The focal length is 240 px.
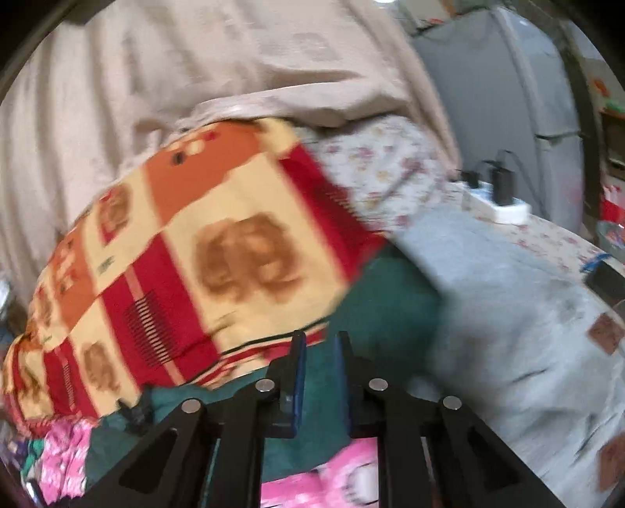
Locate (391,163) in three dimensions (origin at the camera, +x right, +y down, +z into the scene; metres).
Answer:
(0.153, -0.221, 0.419)

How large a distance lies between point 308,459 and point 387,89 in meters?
0.674

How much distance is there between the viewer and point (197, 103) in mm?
545

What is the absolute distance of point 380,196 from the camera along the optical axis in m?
0.417

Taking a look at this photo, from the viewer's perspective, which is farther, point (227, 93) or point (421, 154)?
point (227, 93)

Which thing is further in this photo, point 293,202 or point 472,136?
point 472,136

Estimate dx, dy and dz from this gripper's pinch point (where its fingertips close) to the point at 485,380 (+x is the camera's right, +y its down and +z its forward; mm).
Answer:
(124, 40, 1)

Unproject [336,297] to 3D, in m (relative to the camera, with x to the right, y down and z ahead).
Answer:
(0.028, 0.028, 0.305)

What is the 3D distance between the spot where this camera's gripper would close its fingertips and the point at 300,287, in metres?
0.208

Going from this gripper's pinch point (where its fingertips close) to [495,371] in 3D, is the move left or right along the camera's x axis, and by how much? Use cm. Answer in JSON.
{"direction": "right", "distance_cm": 13.2}

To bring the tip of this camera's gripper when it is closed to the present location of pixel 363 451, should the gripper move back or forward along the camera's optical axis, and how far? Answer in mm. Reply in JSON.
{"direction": "forward", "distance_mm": 47}

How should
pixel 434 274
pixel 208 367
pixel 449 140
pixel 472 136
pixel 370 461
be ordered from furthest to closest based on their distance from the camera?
pixel 449 140 → pixel 472 136 → pixel 208 367 → pixel 434 274 → pixel 370 461

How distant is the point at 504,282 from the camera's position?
18.3 centimetres

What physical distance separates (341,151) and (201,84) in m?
0.561

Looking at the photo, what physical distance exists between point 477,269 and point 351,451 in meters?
0.226

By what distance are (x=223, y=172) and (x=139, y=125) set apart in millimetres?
488

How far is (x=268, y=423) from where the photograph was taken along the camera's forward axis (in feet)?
0.210

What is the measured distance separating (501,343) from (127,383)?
2.215 ft

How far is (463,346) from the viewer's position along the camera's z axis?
0.535 feet

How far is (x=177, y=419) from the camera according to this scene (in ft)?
0.177

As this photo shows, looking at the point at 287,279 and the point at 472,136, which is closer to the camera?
the point at 287,279

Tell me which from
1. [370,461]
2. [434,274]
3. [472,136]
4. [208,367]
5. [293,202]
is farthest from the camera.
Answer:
[472,136]

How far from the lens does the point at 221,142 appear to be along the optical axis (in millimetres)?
395

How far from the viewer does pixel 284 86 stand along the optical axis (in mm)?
442

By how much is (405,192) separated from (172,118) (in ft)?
2.333

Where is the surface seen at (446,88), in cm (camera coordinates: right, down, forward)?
(40.1, -56.8, 47.8)

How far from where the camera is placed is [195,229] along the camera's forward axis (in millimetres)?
393
